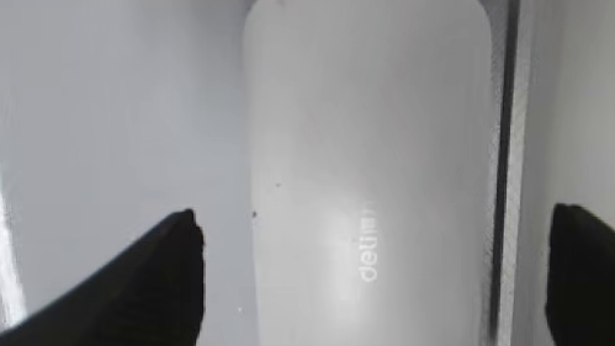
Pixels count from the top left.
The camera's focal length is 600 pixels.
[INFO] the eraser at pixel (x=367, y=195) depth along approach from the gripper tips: 4.0 centimeters
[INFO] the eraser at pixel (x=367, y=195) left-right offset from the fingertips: 0.1 centimeters to the left
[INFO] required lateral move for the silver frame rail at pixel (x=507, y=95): right
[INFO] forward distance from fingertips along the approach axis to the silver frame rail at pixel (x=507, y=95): 7.7 centimeters
